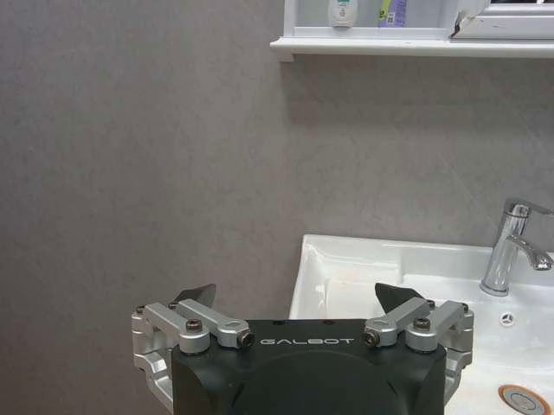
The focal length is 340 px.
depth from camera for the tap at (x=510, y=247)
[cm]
The tap at (x=510, y=247) sits about 62.9 centimeters away.
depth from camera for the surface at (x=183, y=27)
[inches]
26.7 inches, roughly.
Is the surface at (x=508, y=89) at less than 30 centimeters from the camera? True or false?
false
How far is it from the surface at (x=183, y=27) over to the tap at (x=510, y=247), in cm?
My estimate is 76.6 centimeters.
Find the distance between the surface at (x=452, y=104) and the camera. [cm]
That's 65.8 centimeters.
